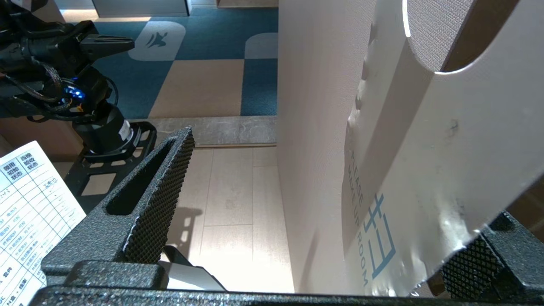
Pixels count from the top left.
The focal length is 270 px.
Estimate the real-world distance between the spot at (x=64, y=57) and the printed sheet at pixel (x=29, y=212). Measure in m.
0.230 m
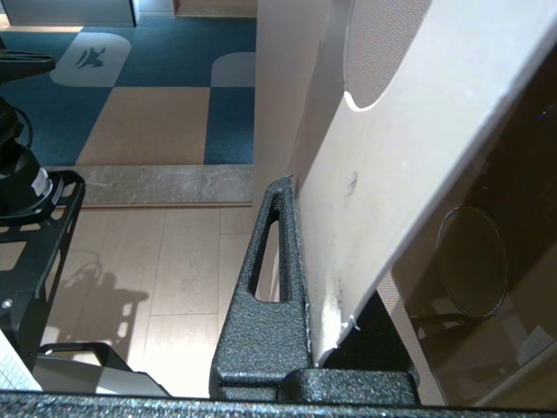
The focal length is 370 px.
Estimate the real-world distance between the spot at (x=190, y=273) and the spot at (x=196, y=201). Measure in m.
0.329 m
